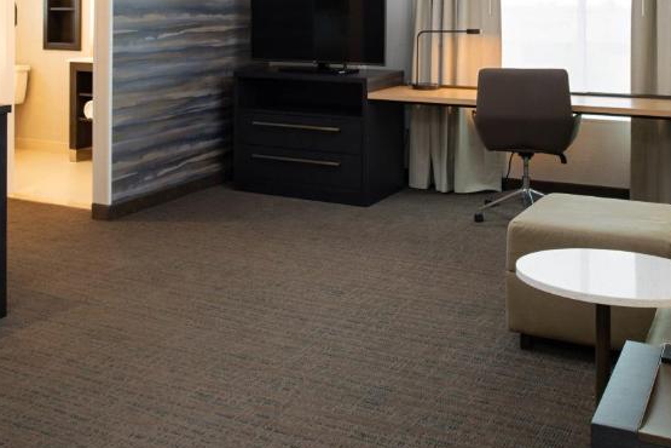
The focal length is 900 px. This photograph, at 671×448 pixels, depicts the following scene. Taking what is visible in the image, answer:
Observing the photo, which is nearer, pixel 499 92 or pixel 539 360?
pixel 539 360

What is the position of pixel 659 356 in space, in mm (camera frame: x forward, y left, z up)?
(1630, -586, -239)

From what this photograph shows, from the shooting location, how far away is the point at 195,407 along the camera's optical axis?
282 cm

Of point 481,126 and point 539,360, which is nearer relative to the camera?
point 539,360

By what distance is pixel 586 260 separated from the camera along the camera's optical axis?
2504mm

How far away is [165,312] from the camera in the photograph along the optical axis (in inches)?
146

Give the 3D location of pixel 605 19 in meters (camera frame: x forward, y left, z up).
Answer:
(5.79, -1.76, 1.33)

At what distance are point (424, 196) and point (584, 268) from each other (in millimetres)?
3724

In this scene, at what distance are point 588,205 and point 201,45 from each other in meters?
3.29

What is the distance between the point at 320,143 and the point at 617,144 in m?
1.96

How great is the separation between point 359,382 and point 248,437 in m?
0.53

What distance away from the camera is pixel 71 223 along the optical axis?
526 centimetres

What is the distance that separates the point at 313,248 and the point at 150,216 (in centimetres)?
127

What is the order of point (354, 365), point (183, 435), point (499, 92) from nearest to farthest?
point (183, 435) → point (354, 365) → point (499, 92)

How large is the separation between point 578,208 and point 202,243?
212cm

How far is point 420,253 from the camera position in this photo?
466cm

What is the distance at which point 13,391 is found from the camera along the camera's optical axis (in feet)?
9.58

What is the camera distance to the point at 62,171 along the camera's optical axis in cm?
690

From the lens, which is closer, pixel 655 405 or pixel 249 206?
pixel 655 405

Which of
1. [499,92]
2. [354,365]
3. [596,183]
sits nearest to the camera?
[354,365]

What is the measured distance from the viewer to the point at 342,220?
5384mm

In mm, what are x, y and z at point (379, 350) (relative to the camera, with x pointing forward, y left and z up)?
(3299, -159, -460)

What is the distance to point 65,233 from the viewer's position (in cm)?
503
